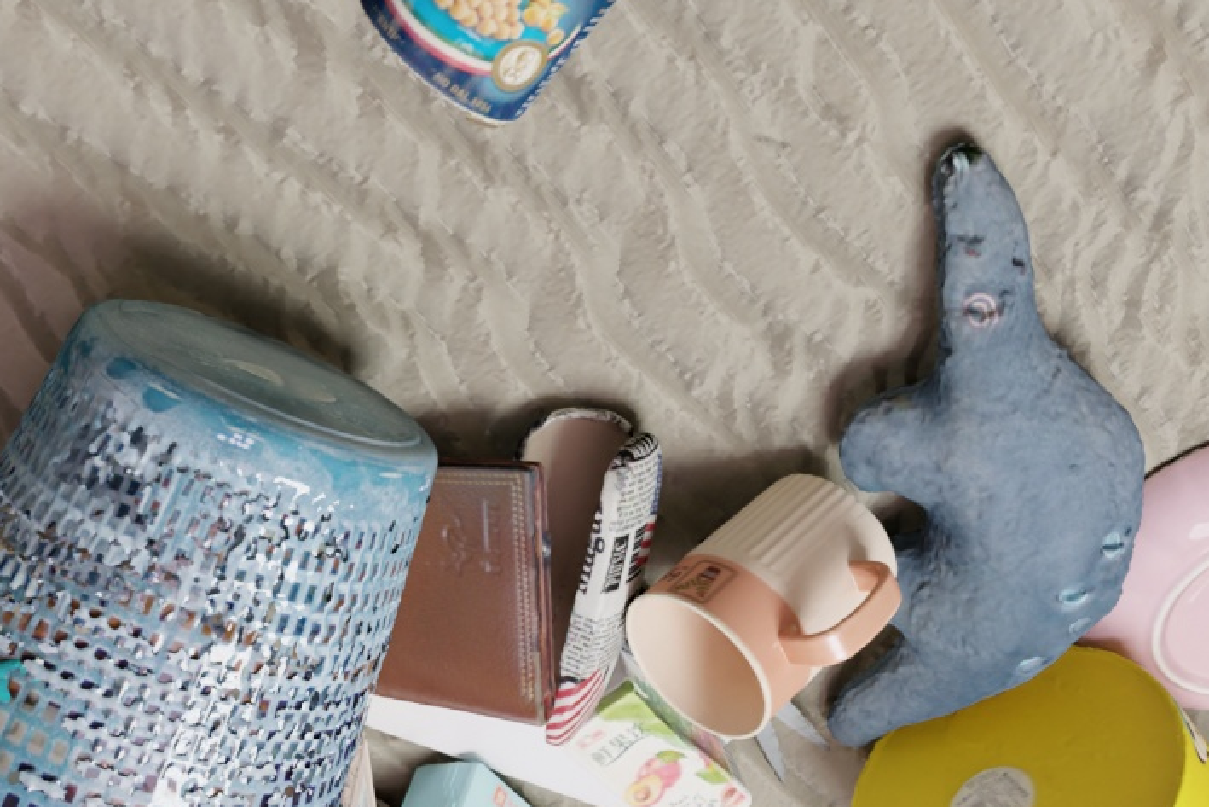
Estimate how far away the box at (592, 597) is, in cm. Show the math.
Opposite edges: (556, 409), (581, 728)
Physical size ≈ 15.0 cm
Size in pixels = √((581 − 556)² + (728 − 409)²) = 320 px
Focal length ≈ 1560 px
Distance = focal length × physical size / size in pixels = 1560 × 15.0 / 320 = 73.1 cm
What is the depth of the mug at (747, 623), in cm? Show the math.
Opposite edges: (658, 696), (875, 515)
Physical size ≈ 13.0 cm
Size in pixels = √((875 − 658)² + (696 − 515)²) = 283 px
Distance = focal length × physical size / size in pixels = 1560 × 13.0 / 283 = 71.7 cm
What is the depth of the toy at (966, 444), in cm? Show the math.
Opposite edges: (974, 142), (944, 716)
Physical size ≈ 27.3 cm
Size in pixels = √((974 − 944)² + (716 − 142)²) = 575 px
Distance = focal length × physical size / size in pixels = 1560 × 27.3 / 575 = 74.1 cm
